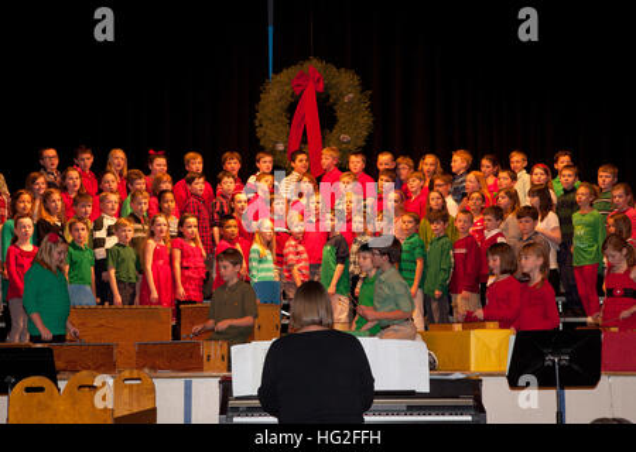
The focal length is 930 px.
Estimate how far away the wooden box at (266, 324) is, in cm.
818.0
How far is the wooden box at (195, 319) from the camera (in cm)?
804.7
